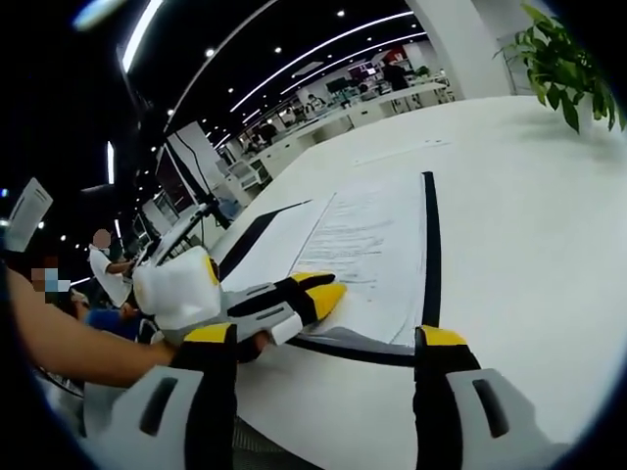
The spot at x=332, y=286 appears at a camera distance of 21.1 centimeters.
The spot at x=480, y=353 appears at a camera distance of 10.5 centimeters.
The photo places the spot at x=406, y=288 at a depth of 18.0 centimeters.
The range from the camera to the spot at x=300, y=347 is 19.8 centimeters.
